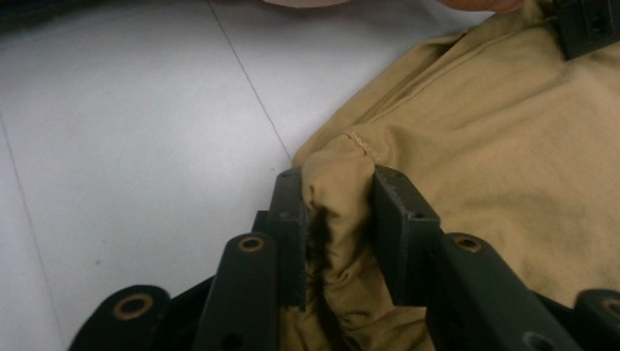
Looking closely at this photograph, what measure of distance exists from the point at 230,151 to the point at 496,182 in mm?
98

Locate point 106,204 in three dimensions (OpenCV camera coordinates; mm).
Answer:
(-73, 10, 113)

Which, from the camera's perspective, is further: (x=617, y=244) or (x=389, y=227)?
(x=617, y=244)

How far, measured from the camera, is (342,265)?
8.7 centimetres

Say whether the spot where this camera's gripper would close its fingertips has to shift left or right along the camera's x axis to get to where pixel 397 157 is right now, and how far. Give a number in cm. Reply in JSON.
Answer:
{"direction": "right", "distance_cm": 2.1}

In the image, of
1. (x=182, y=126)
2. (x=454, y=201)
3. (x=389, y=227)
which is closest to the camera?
(x=389, y=227)

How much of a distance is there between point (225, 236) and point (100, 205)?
46 mm

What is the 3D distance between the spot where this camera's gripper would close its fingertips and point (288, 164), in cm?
2.5

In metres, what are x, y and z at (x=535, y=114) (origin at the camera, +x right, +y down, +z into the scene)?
(0.088, -0.023, 0.123)

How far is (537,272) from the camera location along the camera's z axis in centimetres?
10.0

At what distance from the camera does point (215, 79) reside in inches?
5.31

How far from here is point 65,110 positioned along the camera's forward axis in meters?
0.123

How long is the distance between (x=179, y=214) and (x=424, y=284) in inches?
3.38

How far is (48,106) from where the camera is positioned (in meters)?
0.123

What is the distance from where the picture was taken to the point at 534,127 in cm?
12.1

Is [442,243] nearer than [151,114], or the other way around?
[442,243]

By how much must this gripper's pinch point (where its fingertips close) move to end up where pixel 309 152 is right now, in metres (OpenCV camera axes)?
(-0.009, -0.015, 0.012)

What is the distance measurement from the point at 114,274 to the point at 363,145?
93mm

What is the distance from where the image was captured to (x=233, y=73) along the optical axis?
0.450 ft

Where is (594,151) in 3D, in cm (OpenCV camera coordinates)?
(11.0, -0.9, 12.2)

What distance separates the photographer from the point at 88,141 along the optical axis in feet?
0.394

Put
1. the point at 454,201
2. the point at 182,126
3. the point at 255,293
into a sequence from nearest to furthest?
the point at 255,293 < the point at 454,201 < the point at 182,126

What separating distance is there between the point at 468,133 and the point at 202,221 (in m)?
0.101

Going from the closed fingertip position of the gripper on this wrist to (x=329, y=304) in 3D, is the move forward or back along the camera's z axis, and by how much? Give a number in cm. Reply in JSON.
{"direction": "back", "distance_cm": 2.5}

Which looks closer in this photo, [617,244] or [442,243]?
[442,243]

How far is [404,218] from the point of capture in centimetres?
7.1

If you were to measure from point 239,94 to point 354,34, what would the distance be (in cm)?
6.4
